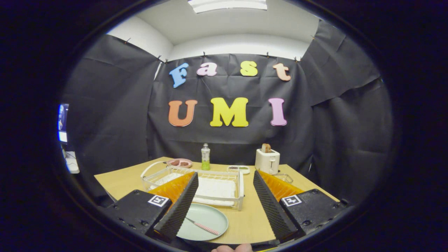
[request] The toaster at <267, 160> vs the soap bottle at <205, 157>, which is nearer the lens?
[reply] The toaster is nearer.
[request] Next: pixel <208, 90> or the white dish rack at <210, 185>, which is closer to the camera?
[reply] The white dish rack at <210, 185> is nearer the lens.
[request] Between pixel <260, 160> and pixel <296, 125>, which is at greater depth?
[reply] It would be pixel <296, 125>.
